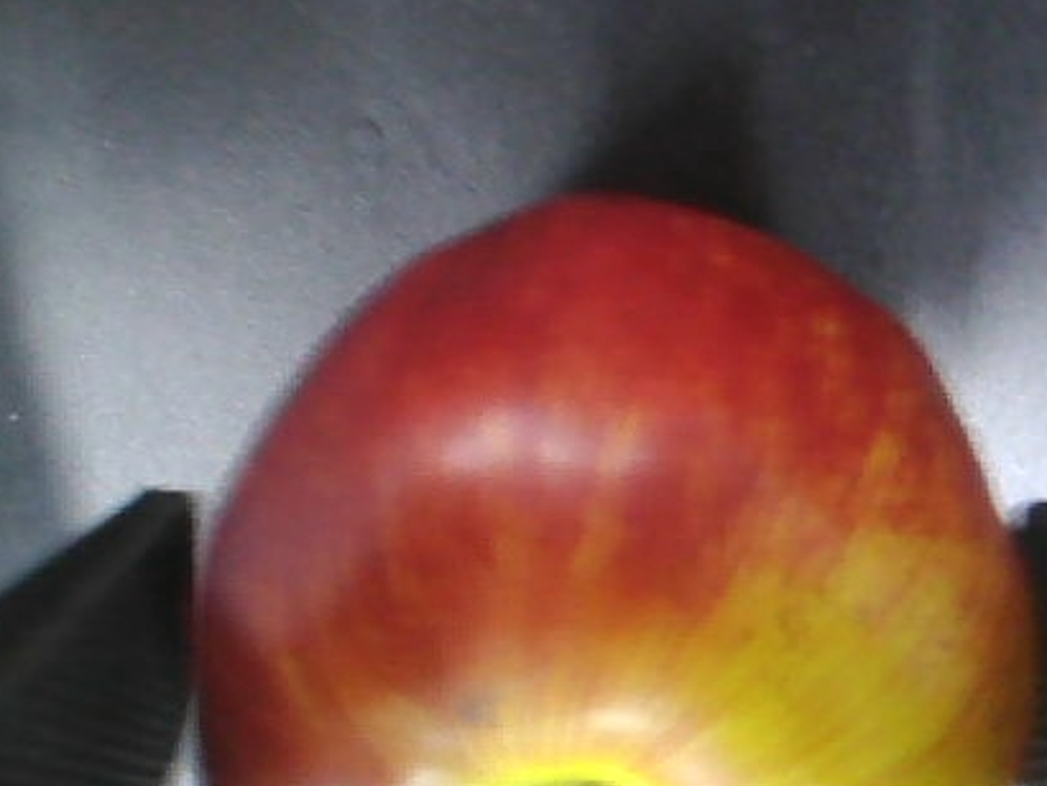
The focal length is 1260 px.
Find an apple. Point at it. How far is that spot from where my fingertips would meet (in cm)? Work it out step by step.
Where the fingertips would meet: pixel (613, 588), depth ≈ 12.0 cm
Apple: pixel (619, 608), depth ≈ 8.9 cm
Forward = object depth - fingertip depth = 8.9 - 12.0 = -3.1 cm
Right of the fingertips ≈ 0.0 cm
Down from the fingertips ≈ -0.6 cm
Distance = √(forward² + right² + down²) = √((-3.1)² + 0.0² + (-0.6)²) = 3.2 cm
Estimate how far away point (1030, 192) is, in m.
0.159
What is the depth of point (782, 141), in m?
0.162
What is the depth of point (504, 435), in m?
0.093
